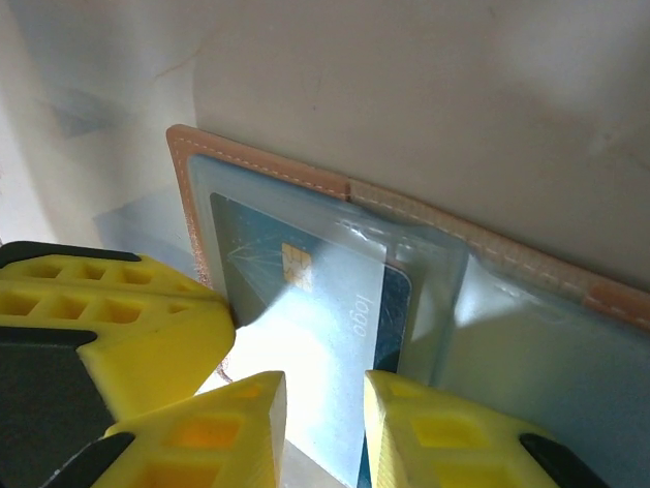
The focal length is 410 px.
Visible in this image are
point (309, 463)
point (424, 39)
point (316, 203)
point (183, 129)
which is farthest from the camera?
point (309, 463)

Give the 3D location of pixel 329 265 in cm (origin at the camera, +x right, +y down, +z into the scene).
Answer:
(0.1, 0.4, 8.6)

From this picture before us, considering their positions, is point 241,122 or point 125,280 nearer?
point 241,122

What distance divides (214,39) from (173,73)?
0.073ft

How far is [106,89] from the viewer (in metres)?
0.135

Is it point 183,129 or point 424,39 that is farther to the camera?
point 183,129

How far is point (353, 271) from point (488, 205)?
29 mm

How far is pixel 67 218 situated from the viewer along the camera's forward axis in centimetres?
24.5

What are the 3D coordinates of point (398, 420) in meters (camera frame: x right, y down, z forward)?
(0.012, 0.030, 0.068)

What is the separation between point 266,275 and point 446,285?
4.7 centimetres

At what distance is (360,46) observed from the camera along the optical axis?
0.068 meters

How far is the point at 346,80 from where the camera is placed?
0.239ft

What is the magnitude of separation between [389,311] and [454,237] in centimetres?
2.0

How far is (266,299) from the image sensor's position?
108 mm

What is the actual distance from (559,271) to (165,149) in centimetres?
11.3

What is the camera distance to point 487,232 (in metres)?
0.068

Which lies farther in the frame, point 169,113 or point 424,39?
point 169,113

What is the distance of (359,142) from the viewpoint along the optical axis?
0.077 m

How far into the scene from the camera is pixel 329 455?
0.414 ft

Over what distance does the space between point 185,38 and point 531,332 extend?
98 mm

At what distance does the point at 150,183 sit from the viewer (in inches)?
5.72

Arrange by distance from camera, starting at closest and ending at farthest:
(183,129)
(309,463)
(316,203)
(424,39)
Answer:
(424,39), (316,203), (183,129), (309,463)

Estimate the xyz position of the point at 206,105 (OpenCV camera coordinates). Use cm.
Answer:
(-3.0, -3.5, 10.3)
